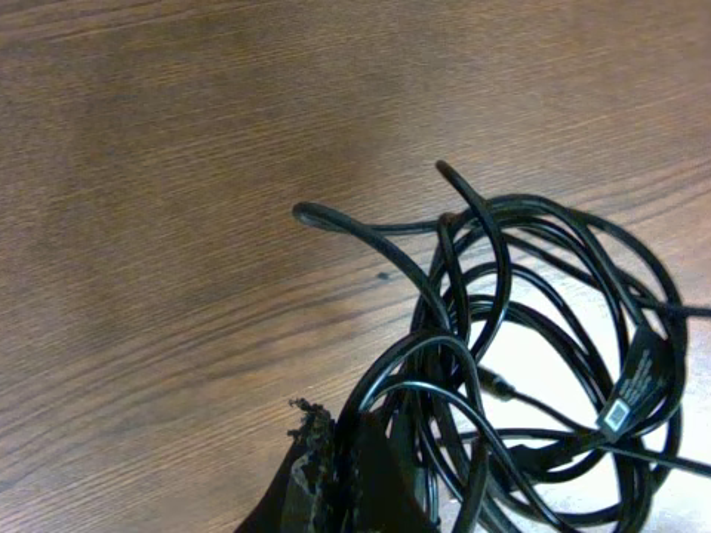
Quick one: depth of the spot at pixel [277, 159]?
227 mm, roughly.
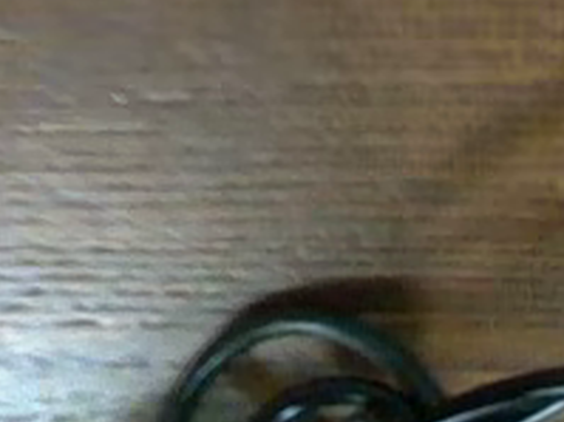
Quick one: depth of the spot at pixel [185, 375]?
126 mm, roughly.
